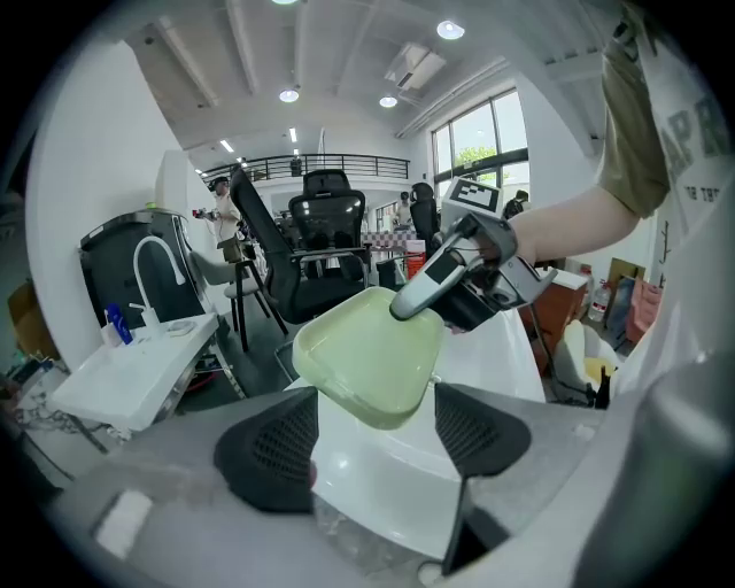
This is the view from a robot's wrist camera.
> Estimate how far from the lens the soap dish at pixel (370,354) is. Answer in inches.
The camera is 4.9 in from the soap dish at pixel (370,354).
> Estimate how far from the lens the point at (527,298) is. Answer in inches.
The camera is 5.4 in from the point at (527,298).
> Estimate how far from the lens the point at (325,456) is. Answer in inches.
The camera is 6.5 in from the point at (325,456).
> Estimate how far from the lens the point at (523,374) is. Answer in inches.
The camera is 10.0 in from the point at (523,374).
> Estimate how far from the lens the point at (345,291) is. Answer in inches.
The camera is 33.0 in from the point at (345,291).
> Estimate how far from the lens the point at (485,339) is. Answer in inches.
The camera is 14.5 in from the point at (485,339).
